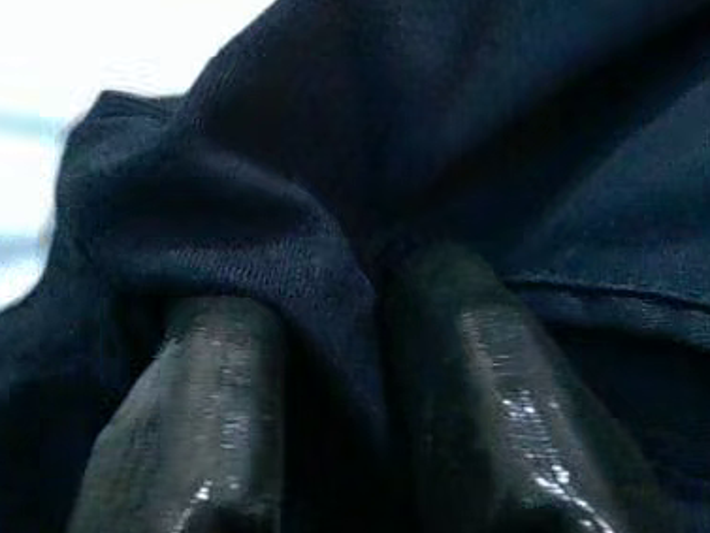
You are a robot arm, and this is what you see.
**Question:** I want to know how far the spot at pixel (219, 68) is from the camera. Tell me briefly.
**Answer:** Approximately 8.5 cm.

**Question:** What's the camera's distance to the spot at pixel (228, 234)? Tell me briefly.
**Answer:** About 8.3 cm.

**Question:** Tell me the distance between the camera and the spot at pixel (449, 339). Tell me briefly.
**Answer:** Depth: 7.2 cm.

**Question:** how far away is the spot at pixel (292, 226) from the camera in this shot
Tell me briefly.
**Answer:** Roughly 8.4 cm from the viewpoint.

